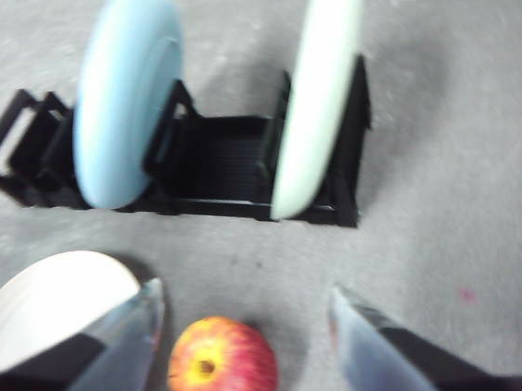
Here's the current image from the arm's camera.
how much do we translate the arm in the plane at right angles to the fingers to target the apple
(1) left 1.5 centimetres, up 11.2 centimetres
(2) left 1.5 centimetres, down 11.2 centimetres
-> 2
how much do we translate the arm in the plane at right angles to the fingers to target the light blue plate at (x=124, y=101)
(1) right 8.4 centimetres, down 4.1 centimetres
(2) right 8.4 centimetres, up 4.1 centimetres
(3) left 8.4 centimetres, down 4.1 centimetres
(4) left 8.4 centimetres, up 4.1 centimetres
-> 4
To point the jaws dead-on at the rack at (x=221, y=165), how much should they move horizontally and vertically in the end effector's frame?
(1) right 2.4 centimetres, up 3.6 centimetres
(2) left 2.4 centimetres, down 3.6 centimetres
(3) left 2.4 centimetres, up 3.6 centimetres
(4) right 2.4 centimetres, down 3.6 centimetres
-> 2
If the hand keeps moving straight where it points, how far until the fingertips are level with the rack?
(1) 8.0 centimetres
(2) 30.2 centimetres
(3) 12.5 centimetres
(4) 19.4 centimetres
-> 2
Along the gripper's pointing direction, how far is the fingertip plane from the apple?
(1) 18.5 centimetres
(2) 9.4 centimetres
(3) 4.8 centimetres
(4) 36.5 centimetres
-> 2
